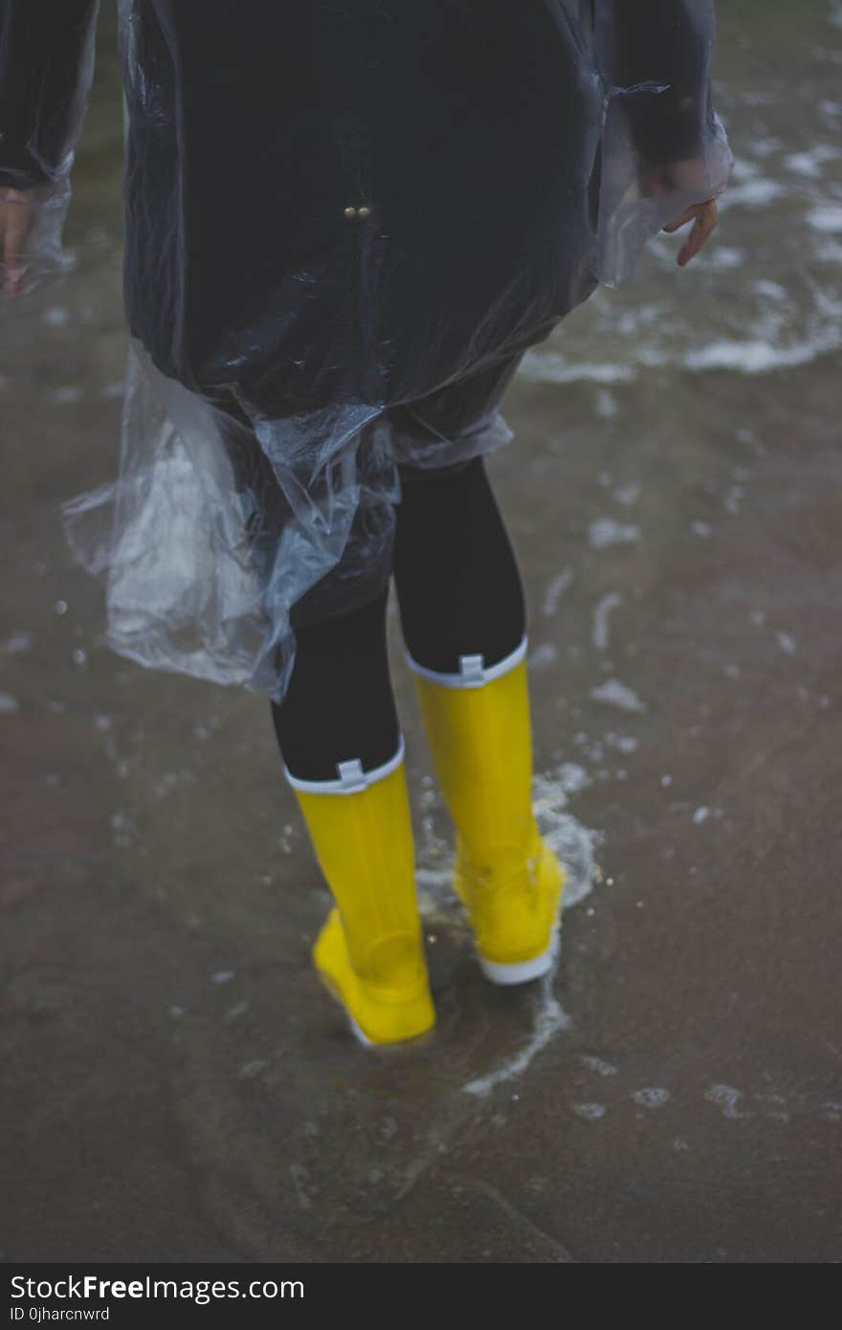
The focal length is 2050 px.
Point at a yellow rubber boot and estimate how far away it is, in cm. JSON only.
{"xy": [495, 812], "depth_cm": 179.2}
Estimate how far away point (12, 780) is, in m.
2.142
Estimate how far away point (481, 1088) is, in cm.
176.6
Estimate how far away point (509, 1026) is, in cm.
182.4
